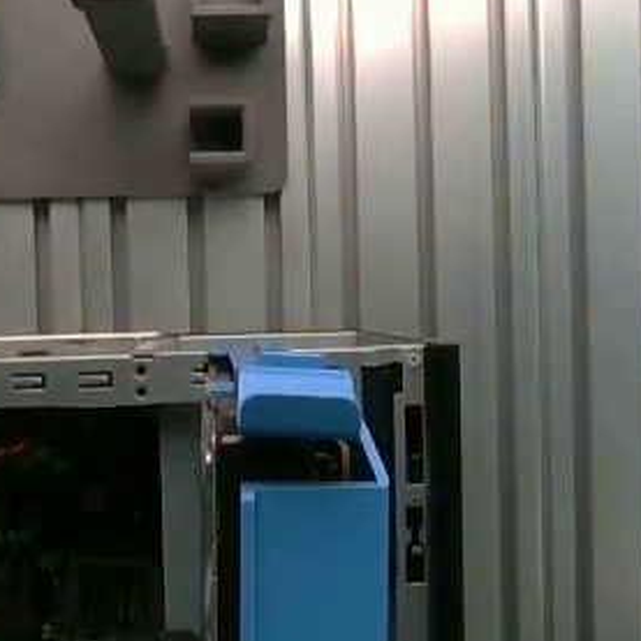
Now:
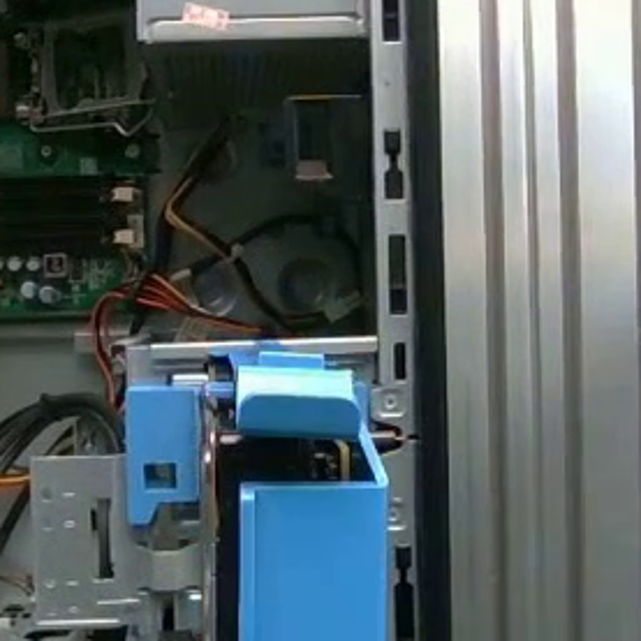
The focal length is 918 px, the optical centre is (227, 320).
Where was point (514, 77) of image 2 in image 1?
[533, 574]
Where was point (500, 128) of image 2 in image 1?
[518, 624]
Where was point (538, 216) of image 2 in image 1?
out of view
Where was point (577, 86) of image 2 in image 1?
[594, 583]
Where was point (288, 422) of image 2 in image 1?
moved
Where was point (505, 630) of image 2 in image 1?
out of view
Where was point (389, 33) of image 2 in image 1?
out of view
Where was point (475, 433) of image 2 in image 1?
out of view
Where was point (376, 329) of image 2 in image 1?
out of view
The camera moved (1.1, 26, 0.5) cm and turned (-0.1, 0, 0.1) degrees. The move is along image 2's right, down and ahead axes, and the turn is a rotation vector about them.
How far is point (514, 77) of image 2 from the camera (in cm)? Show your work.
Match in image 1: (533, 574)
Lens distortion: small
Without the rotation = (533, 574) rotated by (0.1, 0, -0.1) degrees = (533, 572)
Shift in y = 572 − 77 = 495 px
Pixels from centre = 572 − 320 = 252 px
Depth = (focal length × move down − pixels from centre × move ahead) / shift = (918 × 26 − 252 × 0.5) / 495 = (23868 − 126) / 495 = 23742 / 495 = 48.0 cm
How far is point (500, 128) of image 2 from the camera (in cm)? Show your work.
Match in image 1: (518, 624)
Lens distortion: small
Without the rotation = (518, 624) rotated by (0.1, 0, -0.1) degrees = (518, 622)
Shift in y = 622 − 128 = 494 px
Pixels from centre = 622 − 320 = 302 px
Depth = (focal length × move down − pixels from centre × move ahead) / shift = (918 × 26 − 302 × 0.5) / 494 = (23868 − 151) / 494 = 23717 / 494 = 48.0 cm
